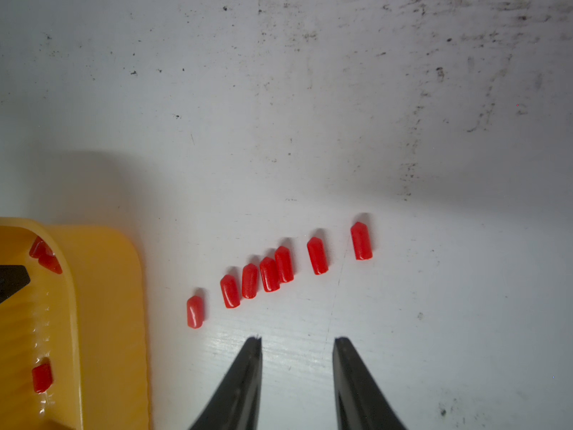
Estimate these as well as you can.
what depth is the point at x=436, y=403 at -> ~6.5 in
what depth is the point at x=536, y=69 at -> ~5.6 in
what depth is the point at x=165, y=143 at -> ~8.2 in
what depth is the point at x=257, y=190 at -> ~7.4 in
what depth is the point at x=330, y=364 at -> ~7.1 in
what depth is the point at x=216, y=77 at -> ~7.6 in
